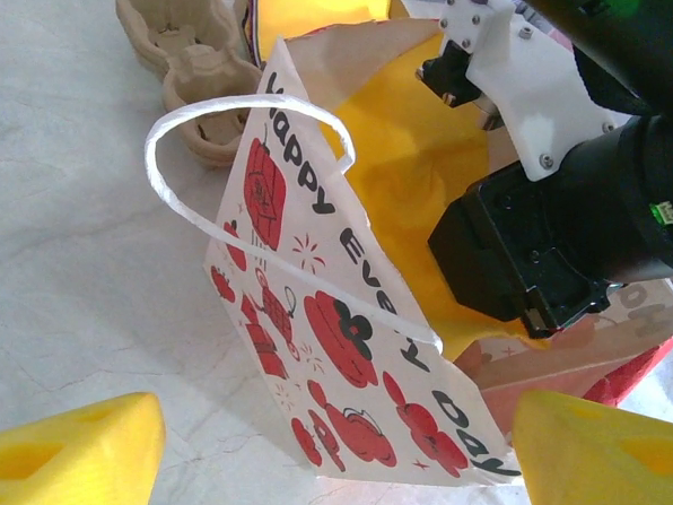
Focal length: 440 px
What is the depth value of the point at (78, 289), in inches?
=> 14.1 in, roughly.
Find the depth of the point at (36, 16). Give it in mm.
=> It's roughly 443 mm from the lens.
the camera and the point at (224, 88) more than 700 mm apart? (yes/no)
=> no
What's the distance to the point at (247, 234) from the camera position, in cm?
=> Approximately 27.1 cm.
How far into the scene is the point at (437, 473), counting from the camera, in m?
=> 0.202 m or so.
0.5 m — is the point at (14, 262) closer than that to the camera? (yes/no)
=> yes
